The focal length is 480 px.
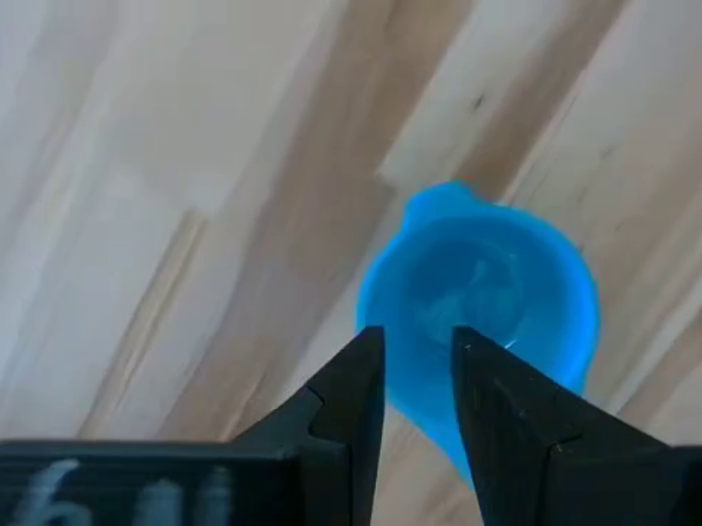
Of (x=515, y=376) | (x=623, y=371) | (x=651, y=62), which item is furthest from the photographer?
(x=623, y=371)

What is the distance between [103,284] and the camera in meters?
0.20

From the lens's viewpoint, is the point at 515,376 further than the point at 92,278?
No

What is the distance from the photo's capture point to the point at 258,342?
196 millimetres

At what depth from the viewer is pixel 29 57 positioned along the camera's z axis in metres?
0.18

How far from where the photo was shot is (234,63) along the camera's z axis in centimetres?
17.6

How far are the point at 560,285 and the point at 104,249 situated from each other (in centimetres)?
17.2

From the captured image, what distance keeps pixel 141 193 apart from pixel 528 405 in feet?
0.56

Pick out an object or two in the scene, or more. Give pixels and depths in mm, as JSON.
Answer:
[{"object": "light blue cup", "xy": [483, 304], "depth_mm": 173}]

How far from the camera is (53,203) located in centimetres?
19.4

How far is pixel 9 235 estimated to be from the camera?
0.20 meters

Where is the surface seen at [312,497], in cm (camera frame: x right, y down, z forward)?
(-0.3, 1.9, 3.9)

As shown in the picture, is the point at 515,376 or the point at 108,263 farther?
the point at 108,263

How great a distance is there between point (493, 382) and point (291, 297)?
12.4 cm

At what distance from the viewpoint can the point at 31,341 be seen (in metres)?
0.21

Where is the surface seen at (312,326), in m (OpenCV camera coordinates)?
(-0.015, 0.026, 0.192)

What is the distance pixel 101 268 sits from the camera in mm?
197

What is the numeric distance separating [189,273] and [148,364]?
0.04 metres
